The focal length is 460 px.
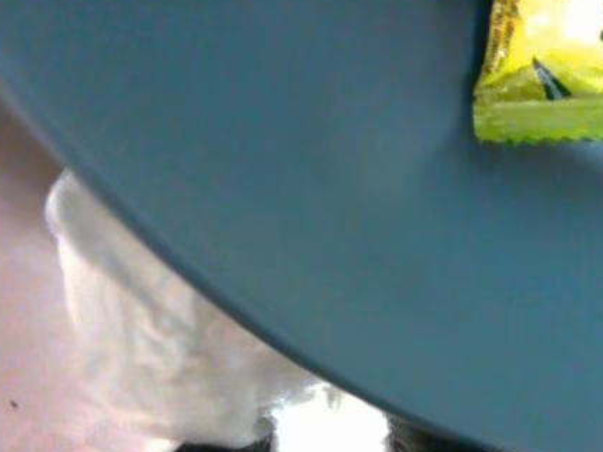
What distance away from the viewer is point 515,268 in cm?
6.9

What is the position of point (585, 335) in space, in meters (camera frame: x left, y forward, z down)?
(-0.040, 0.063, 0.016)

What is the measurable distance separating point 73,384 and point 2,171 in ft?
0.165

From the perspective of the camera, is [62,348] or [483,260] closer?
[483,260]

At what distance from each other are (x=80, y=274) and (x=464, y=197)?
69 mm

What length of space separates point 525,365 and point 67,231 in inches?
3.09

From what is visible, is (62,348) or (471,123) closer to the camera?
(471,123)

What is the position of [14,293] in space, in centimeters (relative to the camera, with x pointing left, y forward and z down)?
(5.7, 9.5, 1.3)

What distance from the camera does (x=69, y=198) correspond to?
0.086 meters

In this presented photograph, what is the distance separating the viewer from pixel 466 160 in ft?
0.252

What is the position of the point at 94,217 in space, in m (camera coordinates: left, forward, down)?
(0.036, 0.083, -0.002)

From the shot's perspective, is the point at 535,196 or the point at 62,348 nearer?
the point at 535,196

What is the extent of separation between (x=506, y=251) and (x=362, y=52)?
3.8 cm

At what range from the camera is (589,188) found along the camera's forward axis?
79 mm

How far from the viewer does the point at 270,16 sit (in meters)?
0.063

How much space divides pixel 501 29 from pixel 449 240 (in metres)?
0.034

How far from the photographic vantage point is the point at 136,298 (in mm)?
83

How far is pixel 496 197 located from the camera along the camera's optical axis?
0.076 meters

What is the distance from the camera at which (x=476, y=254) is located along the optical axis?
70 millimetres

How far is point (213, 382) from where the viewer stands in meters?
0.082

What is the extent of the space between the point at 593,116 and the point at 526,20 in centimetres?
1.8
